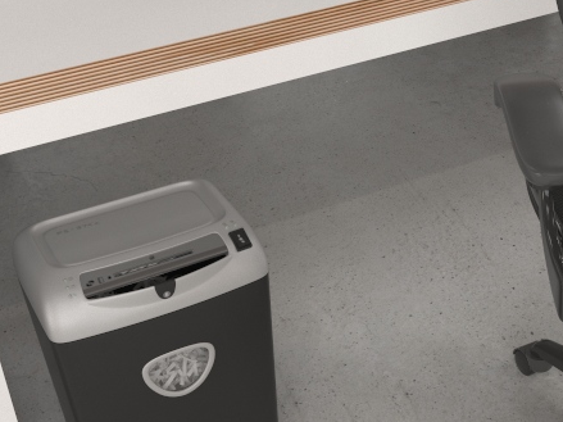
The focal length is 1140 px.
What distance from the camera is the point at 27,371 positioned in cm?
224

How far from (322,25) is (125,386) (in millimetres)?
603

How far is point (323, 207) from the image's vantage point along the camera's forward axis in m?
2.67

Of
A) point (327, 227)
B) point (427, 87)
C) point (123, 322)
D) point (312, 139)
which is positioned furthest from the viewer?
point (427, 87)

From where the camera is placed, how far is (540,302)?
2253 mm

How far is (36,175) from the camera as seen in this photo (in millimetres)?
2958

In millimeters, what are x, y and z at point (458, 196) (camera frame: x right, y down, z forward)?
(417, -34, 2653)

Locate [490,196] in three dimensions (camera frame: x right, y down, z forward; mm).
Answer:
(490, -34, 2637)

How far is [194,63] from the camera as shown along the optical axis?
157 centimetres

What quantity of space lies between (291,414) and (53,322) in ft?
1.86

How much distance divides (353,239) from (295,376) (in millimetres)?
490

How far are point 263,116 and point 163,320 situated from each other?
1.52 metres

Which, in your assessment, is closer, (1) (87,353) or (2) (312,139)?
(1) (87,353)

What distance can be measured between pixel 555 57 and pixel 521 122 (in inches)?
77.1

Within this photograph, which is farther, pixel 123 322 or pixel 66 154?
pixel 66 154

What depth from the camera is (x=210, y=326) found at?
1722 mm

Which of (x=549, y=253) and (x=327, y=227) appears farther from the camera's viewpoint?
(x=327, y=227)

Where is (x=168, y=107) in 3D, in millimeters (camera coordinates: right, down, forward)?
(-151, -141, 1580)

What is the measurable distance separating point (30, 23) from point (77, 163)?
1.36 metres

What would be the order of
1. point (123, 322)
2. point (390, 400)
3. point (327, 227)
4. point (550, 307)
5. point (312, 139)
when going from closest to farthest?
point (123, 322)
point (390, 400)
point (550, 307)
point (327, 227)
point (312, 139)

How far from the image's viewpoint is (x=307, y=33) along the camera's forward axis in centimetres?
162

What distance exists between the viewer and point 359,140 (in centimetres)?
296

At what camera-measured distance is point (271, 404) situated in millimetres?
1861
